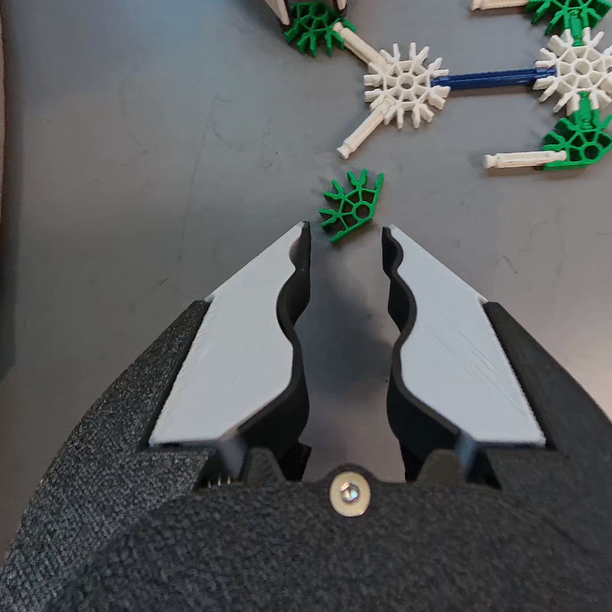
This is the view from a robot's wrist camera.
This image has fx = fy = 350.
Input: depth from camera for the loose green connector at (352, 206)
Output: 152 mm
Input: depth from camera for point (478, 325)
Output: 84 mm
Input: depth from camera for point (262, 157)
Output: 162 mm
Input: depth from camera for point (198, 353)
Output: 85 mm
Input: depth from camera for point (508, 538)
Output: 48 mm
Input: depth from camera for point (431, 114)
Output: 144 mm
